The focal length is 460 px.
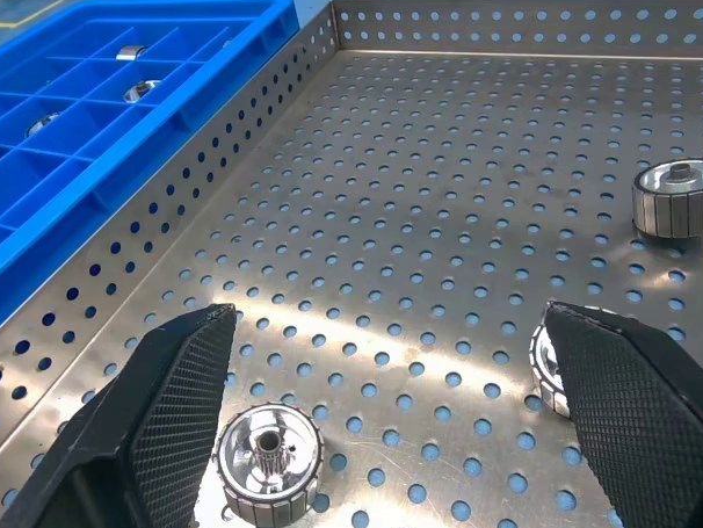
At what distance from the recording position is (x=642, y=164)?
0.902 feet

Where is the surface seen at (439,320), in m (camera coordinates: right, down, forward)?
(0.043, 0.028, 0.224)

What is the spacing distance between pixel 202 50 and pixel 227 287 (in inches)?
11.25

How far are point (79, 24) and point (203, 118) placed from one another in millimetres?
315

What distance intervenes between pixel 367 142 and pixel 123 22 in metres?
0.328

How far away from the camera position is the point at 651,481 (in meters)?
0.069

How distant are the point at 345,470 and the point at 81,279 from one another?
165mm

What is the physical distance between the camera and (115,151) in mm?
270

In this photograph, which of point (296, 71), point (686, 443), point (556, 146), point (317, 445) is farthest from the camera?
point (296, 71)

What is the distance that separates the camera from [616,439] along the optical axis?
3.05 inches

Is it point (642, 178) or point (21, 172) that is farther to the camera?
point (21, 172)

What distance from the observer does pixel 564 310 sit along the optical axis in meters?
0.096

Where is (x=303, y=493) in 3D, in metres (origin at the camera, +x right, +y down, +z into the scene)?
(-0.017, 0.083, 0.163)

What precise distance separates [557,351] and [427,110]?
0.289m

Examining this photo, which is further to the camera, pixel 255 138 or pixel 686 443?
pixel 255 138

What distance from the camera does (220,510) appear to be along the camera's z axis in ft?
0.585

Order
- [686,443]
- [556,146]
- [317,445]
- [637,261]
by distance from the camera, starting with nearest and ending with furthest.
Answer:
1. [686,443]
2. [317,445]
3. [637,261]
4. [556,146]

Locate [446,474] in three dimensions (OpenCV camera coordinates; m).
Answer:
(0.037, 0.082, 0.178)

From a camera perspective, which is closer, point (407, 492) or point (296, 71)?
point (407, 492)

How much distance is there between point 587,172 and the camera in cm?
27.6

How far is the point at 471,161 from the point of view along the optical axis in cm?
30.1

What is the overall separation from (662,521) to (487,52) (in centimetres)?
40.2

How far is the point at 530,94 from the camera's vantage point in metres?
0.345
